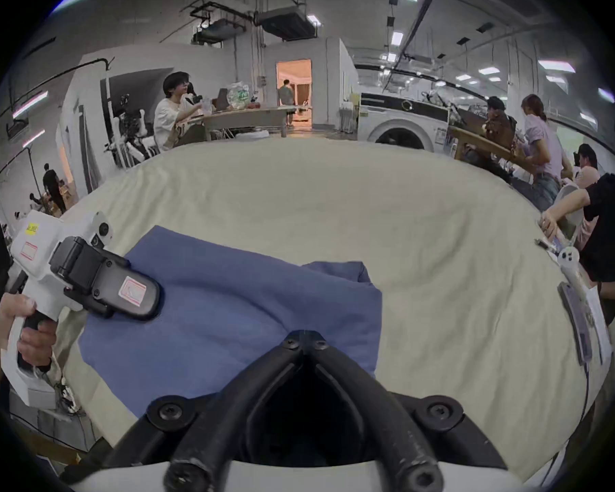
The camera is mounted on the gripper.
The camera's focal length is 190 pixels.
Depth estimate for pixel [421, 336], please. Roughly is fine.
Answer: 12 centimetres
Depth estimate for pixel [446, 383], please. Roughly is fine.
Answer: 9 centimetres
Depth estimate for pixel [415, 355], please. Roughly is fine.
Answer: 11 centimetres
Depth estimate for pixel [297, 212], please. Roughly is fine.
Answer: 26 centimetres
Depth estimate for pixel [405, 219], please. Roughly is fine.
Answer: 25 centimetres
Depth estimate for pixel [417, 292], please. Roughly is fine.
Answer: 16 centimetres
